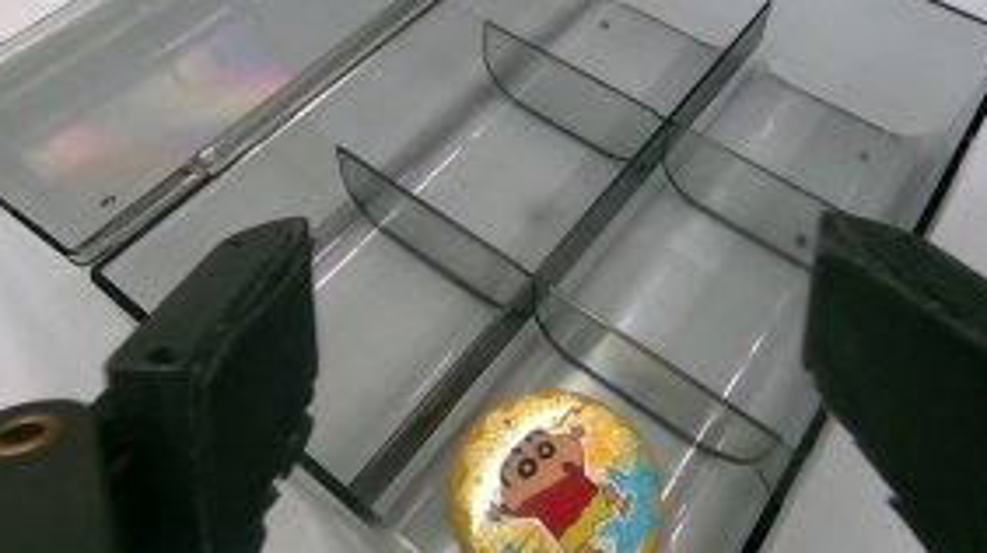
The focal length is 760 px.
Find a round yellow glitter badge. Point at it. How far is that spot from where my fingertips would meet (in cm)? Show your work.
Where the fingertips would meet: at (548, 271), depth ≈ 11.4 cm
Round yellow glitter badge: at (558, 505), depth ≈ 15.3 cm
Forward = object depth - fingertip depth = 15.3 - 11.4 = 3.9 cm
Right of the fingertips ≈ 0.5 cm
Down from the fingertips ≈ 5.0 cm
Distance = √(forward² + right² + down²) = √(3.9² + 0.5² + 5.0²) = 6.4 cm
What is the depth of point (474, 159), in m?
0.212
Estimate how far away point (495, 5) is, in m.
0.212
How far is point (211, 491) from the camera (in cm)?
6.5
